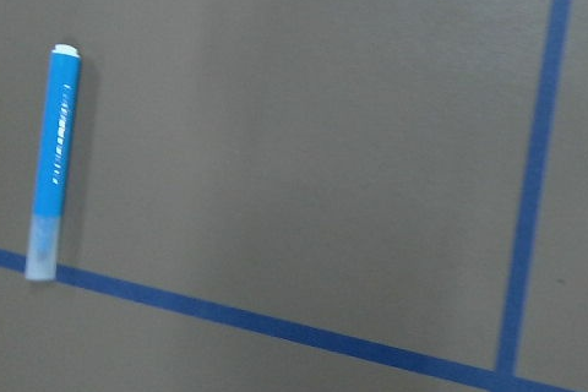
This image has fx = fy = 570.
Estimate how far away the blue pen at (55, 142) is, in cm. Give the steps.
True size ≈ 14.2 cm
Edges: (39, 279), (67, 46)
Size in the image = √((67 − 39)² + (279 − 46)²) = 235 px
Distance = focal length × true size ÷ size in the image = 570 × 14.2 ÷ 235 = 34.4 cm
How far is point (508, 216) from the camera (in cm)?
30.4
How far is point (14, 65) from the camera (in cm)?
35.4
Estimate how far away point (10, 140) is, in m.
0.350
